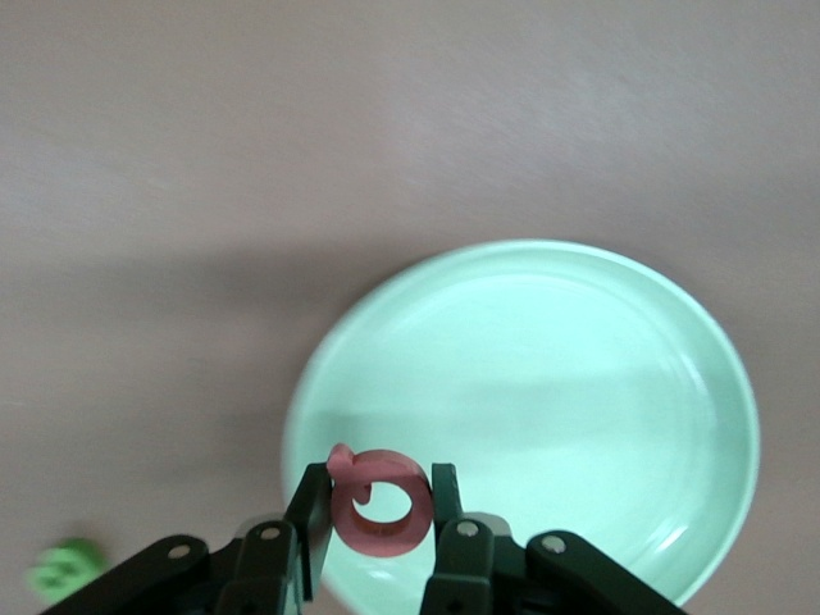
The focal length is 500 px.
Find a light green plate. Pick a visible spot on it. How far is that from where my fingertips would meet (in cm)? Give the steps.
Where the fingertips would meet: at (380, 490), depth: about 16.4 cm
Light green plate: at (582, 391), depth: about 22.3 cm
Forward = object depth - fingertip depth = 22.3 - 16.4 = 5.9 cm
Right of the fingertips: about 8.7 cm
Down from the fingertips: about -2.3 cm
Distance = sqrt(forward^2 + right^2 + down^2) = sqrt(5.9^2 + 8.7^2 + (-2.3)^2) = 10.8 cm
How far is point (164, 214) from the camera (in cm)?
21.4
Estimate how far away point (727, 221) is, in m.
0.212
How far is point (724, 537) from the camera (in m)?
0.214
